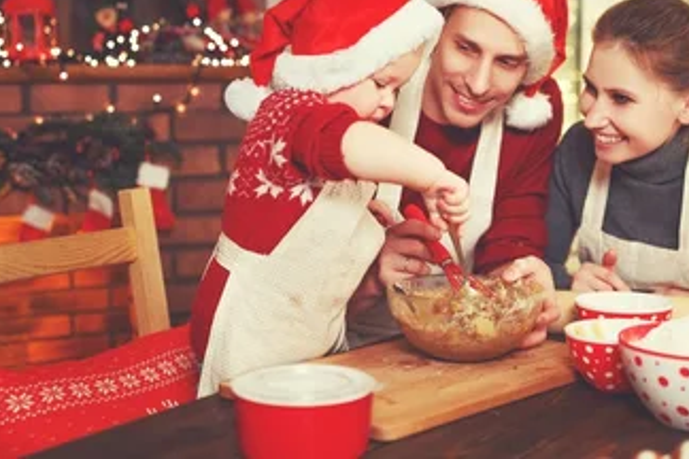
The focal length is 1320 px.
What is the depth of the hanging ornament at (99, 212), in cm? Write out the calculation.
Endpoints: (97, 188), (97, 230)
True size ~ 10.5 cm
Apparent size = 230 - 188 = 42 px
Distance = focal length * true size / apparent size = 1320 * 10.5 / 42 = 330.0 cm
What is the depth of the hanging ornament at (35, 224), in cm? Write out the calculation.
Endpoints: (33, 203), (33, 240)
True size ~ 9.1 cm
Apparent size = 240 - 203 = 37 px
Distance = focal length * true size / apparent size = 1320 * 9.1 / 37 = 324.6 cm
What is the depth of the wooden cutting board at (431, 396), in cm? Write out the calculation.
Endpoints: (317, 360), (574, 378)
True size ~ 28.4 cm
Apparent size = sqrt((574 - 317)**2 + (378 - 360)**2) = 258 px
Distance = focal length * true size / apparent size = 1320 * 28.4 / 258 = 145.3 cm
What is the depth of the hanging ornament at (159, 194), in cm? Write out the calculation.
Endpoints: (151, 161), (158, 229)
True size ~ 17.1 cm
Apparent size = sqrt((158 - 151)**2 + (229 - 161)**2) = 68 px
Distance = focal length * true size / apparent size = 1320 * 17.1 / 68 = 331.9 cm
